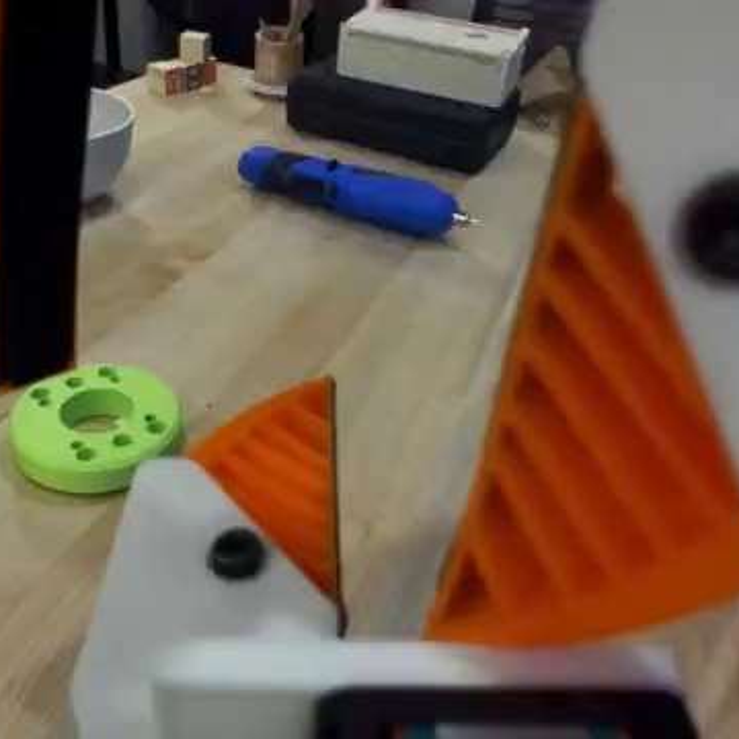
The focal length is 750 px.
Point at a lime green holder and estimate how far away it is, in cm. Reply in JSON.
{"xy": [97, 417], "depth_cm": 41.8}
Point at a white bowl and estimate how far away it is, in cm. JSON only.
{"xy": [111, 109], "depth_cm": 65.7}
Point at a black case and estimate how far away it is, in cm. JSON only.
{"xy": [444, 132], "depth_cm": 77.2}
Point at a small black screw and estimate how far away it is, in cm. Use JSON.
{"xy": [239, 553], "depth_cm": 11.7}
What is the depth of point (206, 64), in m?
0.940
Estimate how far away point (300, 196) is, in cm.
67.5
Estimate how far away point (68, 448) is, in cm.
37.1
